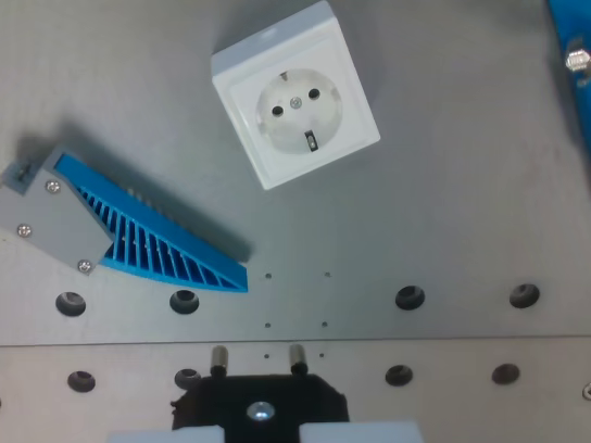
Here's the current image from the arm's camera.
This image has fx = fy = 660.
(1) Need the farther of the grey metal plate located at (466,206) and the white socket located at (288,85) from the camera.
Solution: grey metal plate
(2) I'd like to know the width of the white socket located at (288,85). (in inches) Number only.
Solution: 2.3
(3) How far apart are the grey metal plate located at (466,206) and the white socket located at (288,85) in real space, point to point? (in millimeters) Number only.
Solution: 140
